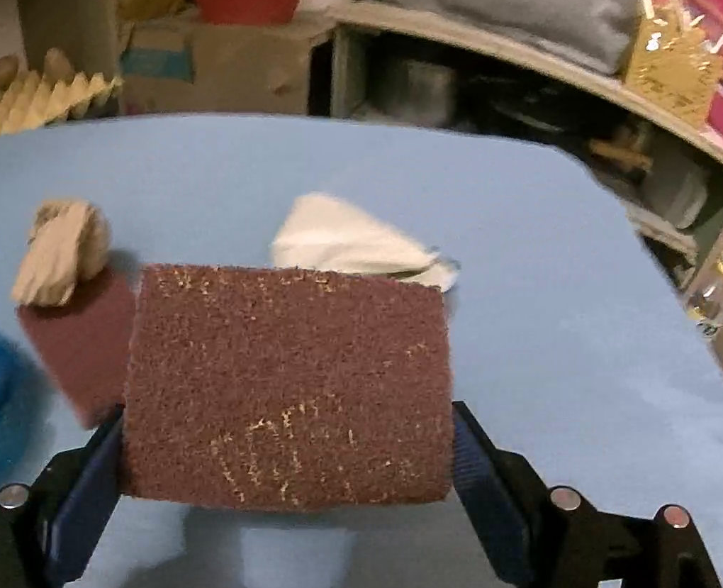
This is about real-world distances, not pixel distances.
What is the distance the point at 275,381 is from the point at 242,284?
0.027 metres

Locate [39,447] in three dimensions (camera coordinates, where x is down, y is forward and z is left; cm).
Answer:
(6.2, 13.1, 12.5)

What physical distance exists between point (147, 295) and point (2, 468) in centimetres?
10.6

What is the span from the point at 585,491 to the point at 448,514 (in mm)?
66

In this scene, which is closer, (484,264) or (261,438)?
(261,438)

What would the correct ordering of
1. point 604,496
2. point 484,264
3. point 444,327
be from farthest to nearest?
1. point 484,264
2. point 604,496
3. point 444,327

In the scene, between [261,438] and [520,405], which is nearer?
[261,438]

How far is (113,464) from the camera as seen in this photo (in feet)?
0.267

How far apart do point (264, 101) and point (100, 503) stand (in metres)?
0.592

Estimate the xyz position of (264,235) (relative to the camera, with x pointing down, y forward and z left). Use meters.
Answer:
(-0.033, 0.242, 0.054)

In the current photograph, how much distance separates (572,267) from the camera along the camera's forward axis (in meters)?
0.266

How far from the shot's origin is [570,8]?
0.523 meters

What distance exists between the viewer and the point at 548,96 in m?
0.678

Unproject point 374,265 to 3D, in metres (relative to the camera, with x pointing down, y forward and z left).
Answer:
(-0.013, 0.198, -0.006)

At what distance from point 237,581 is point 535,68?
2.167ft

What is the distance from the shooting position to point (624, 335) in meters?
0.229

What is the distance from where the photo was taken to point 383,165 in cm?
31.7

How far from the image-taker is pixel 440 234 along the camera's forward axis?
0.266 m

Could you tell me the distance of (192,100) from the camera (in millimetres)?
600

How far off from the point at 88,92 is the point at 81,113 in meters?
0.041

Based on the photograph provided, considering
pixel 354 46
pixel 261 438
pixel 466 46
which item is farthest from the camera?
pixel 354 46

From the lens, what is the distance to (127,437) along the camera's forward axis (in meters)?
0.087
